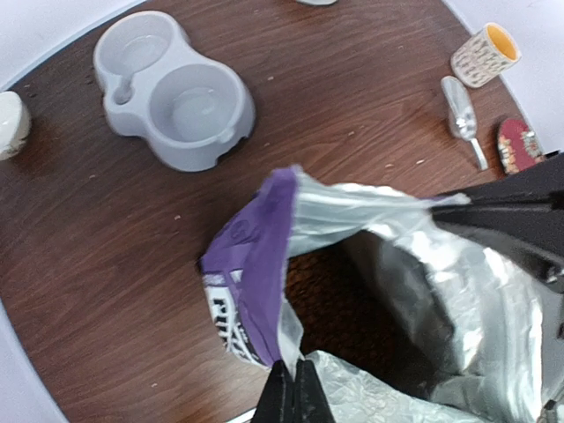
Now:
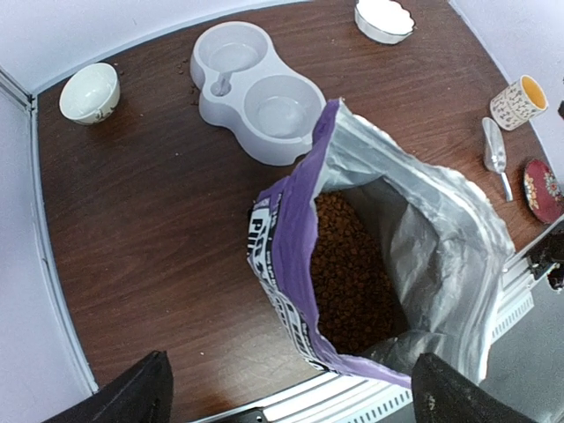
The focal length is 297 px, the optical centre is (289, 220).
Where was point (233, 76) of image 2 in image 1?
[135, 77]
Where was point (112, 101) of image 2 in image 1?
[20, 133]
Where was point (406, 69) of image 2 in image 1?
[347, 30]
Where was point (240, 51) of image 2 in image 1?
[148, 44]
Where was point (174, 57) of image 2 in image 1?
[83, 65]
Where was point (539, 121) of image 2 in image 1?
[511, 73]
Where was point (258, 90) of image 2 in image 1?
[166, 87]
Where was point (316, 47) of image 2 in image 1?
[237, 22]
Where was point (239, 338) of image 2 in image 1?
[187, 366]
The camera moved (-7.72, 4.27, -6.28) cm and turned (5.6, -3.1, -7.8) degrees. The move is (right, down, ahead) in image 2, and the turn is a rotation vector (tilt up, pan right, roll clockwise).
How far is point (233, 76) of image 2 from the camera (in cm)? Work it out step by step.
Same point in image 1: (135, 77)
Lens distortion: too large to triangulate
Estimated depth ≈ 43.6 cm
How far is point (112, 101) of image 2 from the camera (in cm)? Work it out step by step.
Same point in image 1: (20, 133)
Lens distortion: too large to triangulate
Estimated depth ≈ 41.1 cm
